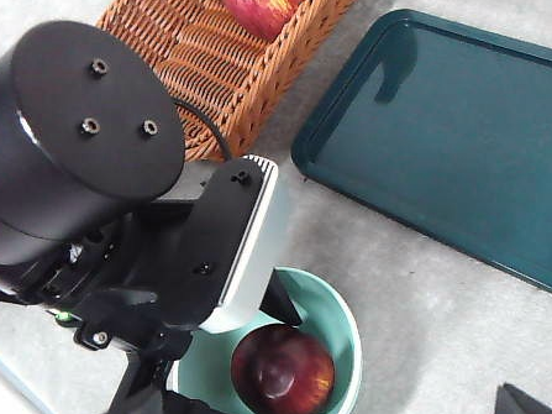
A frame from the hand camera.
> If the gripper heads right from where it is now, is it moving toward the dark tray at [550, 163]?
yes
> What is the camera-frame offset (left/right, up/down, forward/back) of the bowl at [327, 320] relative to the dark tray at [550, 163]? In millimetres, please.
left 149, down 104, back 12
